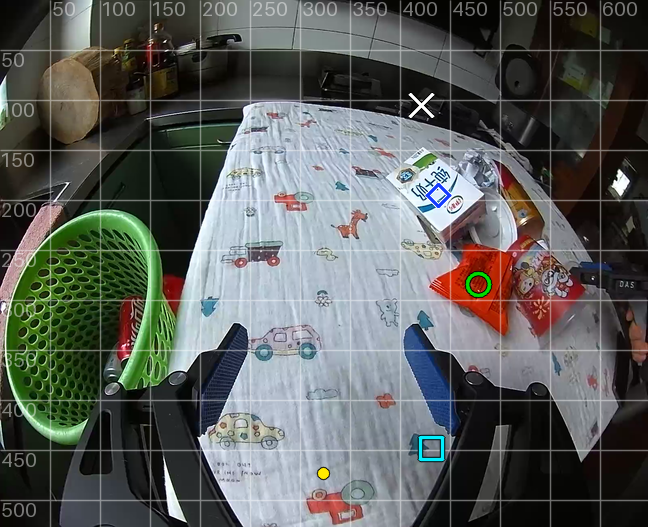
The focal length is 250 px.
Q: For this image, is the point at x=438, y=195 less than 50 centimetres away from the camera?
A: yes
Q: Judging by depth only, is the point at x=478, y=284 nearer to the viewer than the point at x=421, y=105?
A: yes
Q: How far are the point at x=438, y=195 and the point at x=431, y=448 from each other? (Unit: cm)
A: 23.5 centimetres
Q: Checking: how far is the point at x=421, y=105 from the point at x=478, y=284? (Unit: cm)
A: 89.9 centimetres
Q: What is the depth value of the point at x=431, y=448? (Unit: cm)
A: 13.6 centimetres
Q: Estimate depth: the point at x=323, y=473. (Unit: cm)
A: 12.1 centimetres
